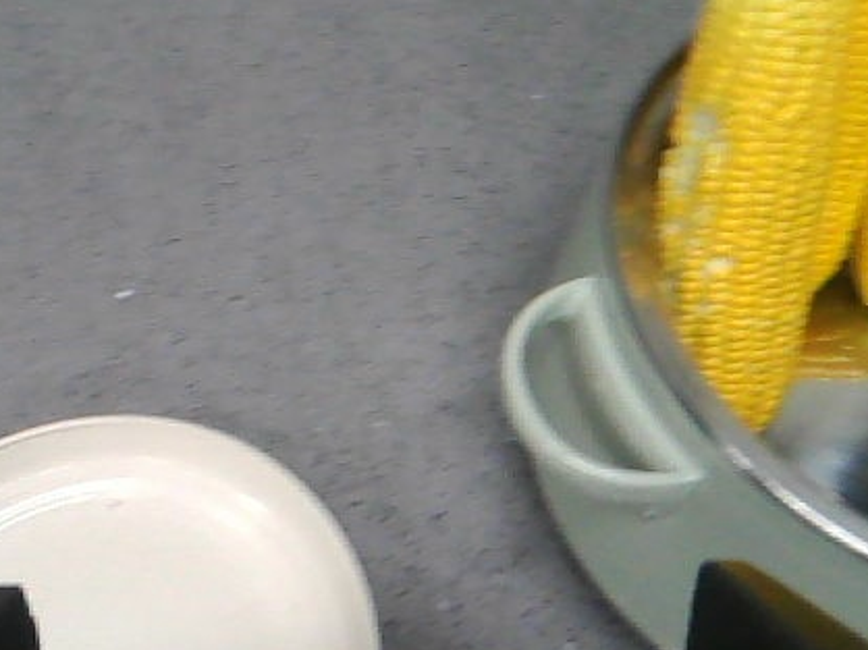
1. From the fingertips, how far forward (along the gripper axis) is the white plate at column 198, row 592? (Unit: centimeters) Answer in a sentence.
Only counting the approach direction, the white plate at column 198, row 592 is forward of the fingertip plane by 21.6 cm.
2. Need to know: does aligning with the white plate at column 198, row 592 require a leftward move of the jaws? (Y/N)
Y.
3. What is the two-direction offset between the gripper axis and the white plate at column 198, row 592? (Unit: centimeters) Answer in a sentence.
To center the white plate at column 198, row 592 on the tool axis, the gripper moves 5.4 cm left and 13.4 cm down.
